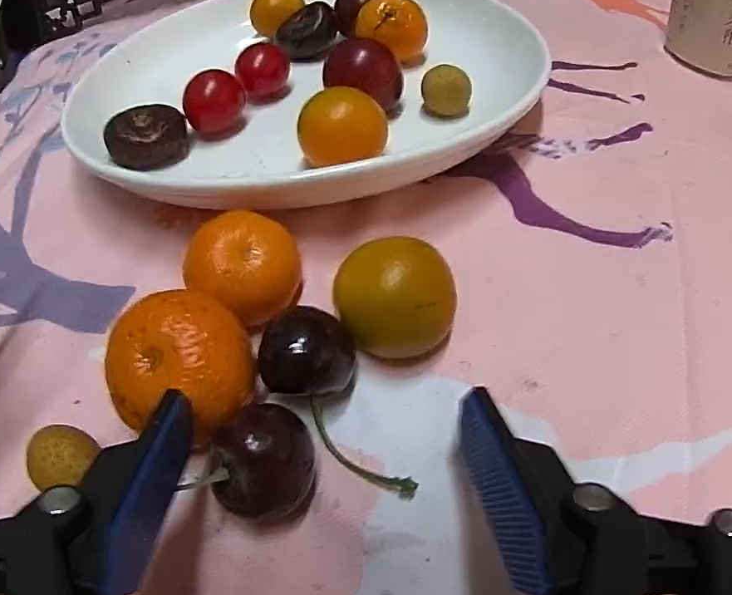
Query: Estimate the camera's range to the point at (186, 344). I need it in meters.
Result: 0.126
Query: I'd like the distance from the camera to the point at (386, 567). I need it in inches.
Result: 4.7
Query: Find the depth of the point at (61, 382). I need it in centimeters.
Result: 15.8
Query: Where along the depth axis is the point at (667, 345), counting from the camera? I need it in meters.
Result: 0.152
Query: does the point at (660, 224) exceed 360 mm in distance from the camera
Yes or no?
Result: No
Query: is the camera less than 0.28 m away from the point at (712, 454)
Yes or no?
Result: Yes
